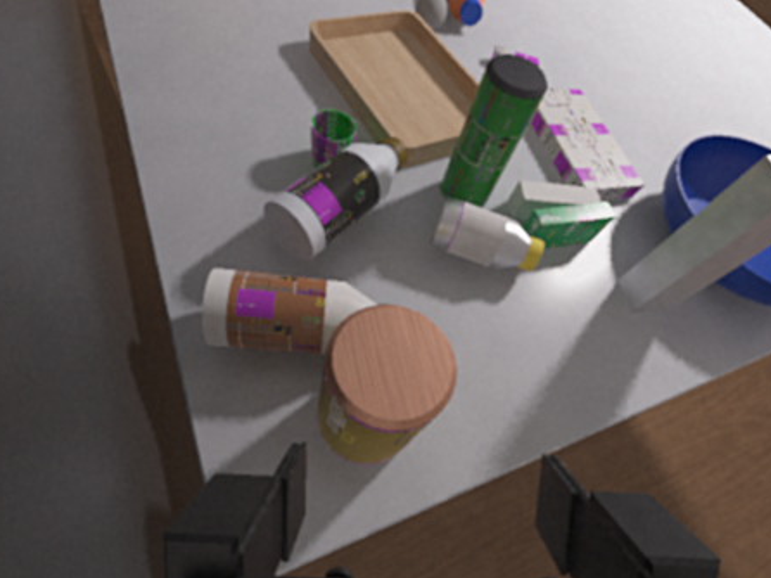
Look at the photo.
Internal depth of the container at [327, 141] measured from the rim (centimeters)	3.9cm
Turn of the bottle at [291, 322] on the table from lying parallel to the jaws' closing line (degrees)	3 deg
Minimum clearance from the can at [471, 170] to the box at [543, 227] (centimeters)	4.6cm
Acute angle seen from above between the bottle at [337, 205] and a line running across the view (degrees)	51 deg
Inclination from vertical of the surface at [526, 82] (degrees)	88 deg
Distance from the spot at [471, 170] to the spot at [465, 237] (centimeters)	6.9cm
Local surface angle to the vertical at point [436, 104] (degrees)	90 deg
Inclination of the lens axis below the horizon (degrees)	56 deg
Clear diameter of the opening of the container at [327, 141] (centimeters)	4.1cm
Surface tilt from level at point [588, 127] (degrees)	0 deg
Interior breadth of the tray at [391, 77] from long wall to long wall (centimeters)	14.4cm
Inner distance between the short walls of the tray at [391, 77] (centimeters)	21.4cm
